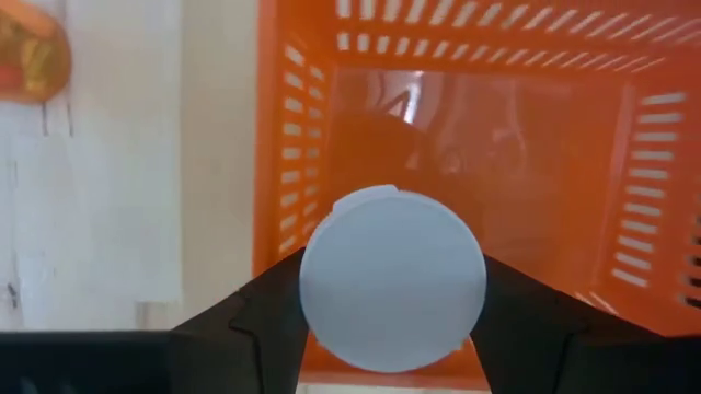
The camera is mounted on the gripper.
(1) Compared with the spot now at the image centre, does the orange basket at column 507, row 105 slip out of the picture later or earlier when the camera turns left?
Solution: Earlier.
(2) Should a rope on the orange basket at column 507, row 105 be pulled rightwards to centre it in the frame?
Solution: No.
